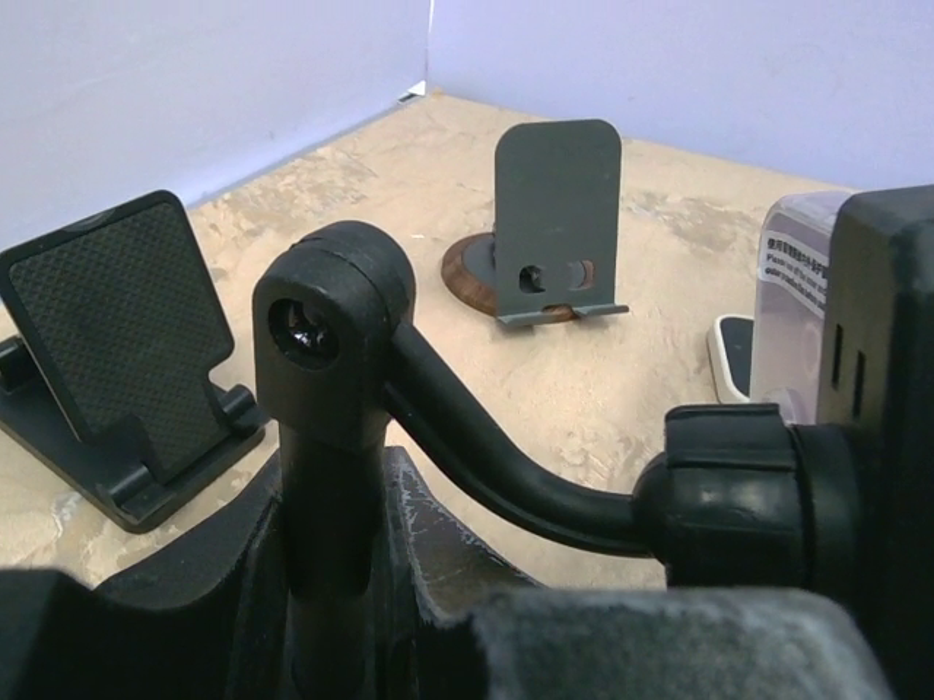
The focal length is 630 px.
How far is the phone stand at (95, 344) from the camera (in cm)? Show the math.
Actual span ≈ 10.5 cm
Edges: (52, 234), (164, 519)
Span in pixels = √((164 − 52)² + (519 − 234)²) = 306 px
Depth = focal length × actual span / span in pixels = 630 × 10.5 / 306 = 21.6 cm
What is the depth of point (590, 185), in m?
0.32
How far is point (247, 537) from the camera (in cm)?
9.3
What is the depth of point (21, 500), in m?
0.23
